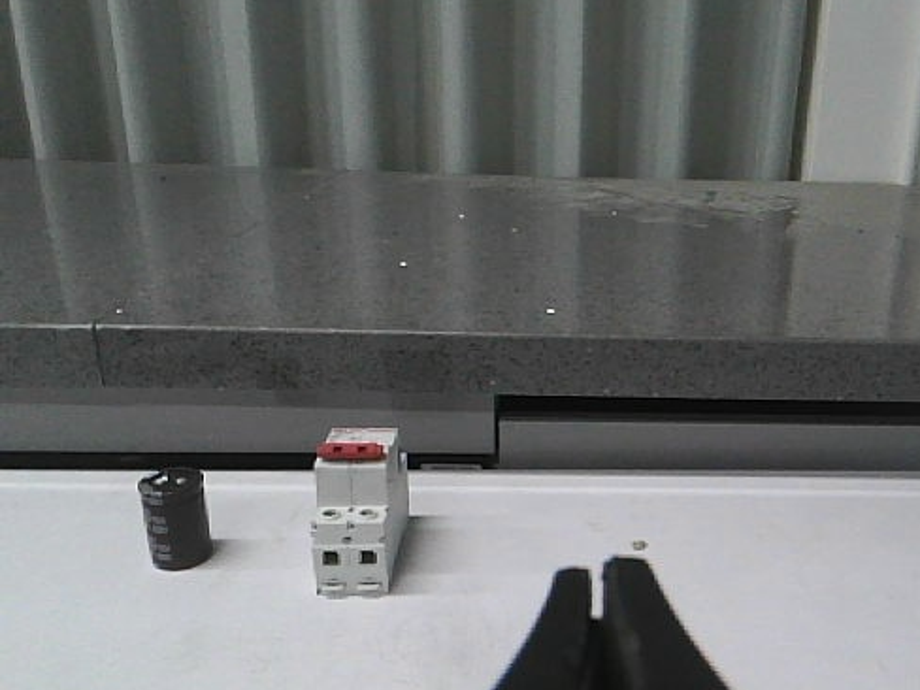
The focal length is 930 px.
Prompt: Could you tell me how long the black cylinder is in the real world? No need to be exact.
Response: 5cm.

